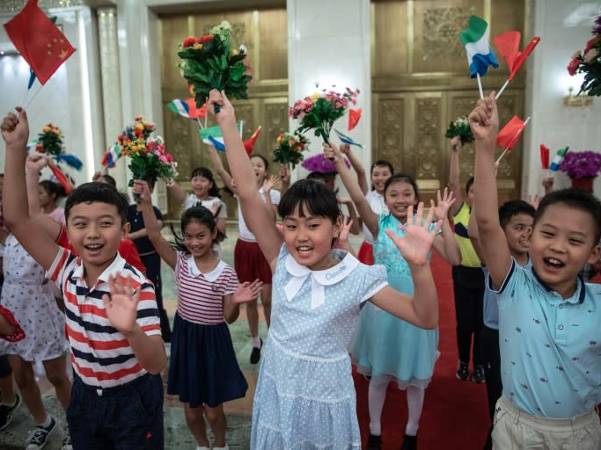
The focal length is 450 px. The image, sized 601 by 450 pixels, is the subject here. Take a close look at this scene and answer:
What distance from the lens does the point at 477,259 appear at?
10.7 feet

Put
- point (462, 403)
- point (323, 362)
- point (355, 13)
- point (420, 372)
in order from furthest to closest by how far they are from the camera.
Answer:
point (355, 13)
point (462, 403)
point (420, 372)
point (323, 362)

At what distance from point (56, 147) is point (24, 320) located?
2.47 m

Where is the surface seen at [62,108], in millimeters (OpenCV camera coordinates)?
(-4847, -2381, 9343)

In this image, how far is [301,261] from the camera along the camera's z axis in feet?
5.44

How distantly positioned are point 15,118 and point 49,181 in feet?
5.94

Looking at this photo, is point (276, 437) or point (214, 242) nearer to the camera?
point (276, 437)

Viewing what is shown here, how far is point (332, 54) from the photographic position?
8.45 m

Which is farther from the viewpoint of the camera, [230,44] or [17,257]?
[17,257]

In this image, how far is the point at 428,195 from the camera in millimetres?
9394

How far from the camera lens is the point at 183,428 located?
9.34 ft

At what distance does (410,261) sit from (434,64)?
8677 millimetres

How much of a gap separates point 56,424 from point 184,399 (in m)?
1.02

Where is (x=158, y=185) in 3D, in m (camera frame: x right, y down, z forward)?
(-3.01, -0.85, 9.66)

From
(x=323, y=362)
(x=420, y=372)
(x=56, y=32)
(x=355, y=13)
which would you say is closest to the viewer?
(x=323, y=362)

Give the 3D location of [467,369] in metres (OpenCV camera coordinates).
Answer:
(1.28, 1.11, 3.41)

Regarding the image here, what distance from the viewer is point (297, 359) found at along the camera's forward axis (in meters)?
1.65

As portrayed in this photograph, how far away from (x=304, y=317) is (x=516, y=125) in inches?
62.2

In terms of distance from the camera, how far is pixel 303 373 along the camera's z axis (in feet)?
5.40

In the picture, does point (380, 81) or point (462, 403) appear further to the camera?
point (380, 81)

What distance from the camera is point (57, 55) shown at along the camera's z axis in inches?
83.1

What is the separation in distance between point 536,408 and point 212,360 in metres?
1.59

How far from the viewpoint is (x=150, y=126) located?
3.64 metres
